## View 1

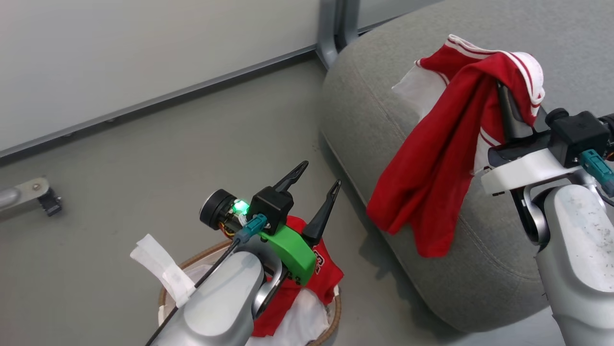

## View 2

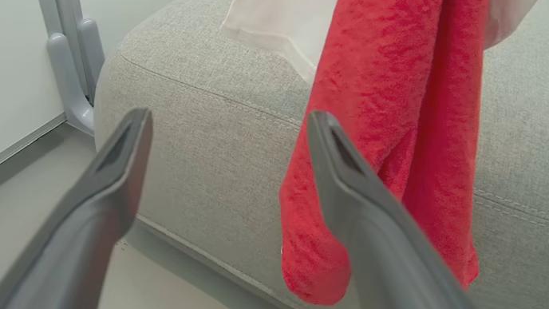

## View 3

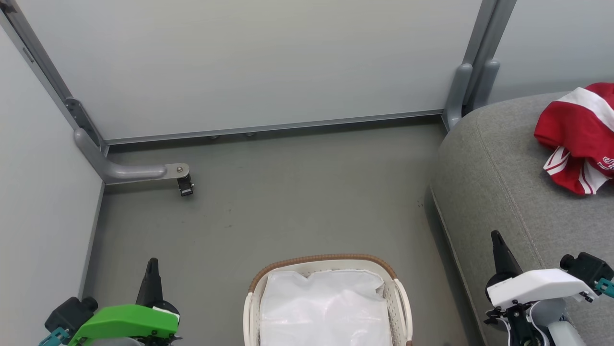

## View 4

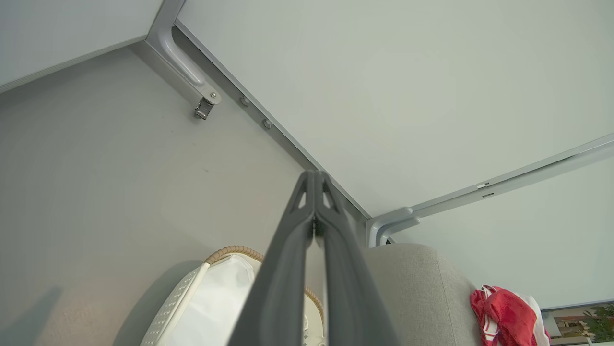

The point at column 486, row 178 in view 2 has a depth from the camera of 33 centimeters.
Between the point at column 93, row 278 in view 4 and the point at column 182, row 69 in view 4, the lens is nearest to the point at column 93, row 278 in view 4.
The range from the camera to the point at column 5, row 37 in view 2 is 52 centimeters.
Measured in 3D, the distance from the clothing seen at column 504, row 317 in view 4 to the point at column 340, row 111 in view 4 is 60 centimeters.
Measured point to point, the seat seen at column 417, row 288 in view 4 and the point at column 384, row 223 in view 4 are 38 centimeters apart.
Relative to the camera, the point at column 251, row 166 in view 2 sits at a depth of 37 centimeters.
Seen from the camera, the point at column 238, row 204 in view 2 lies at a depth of 39 centimeters.
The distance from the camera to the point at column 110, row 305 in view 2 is 50 centimeters.
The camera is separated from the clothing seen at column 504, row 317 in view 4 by 46 centimeters.
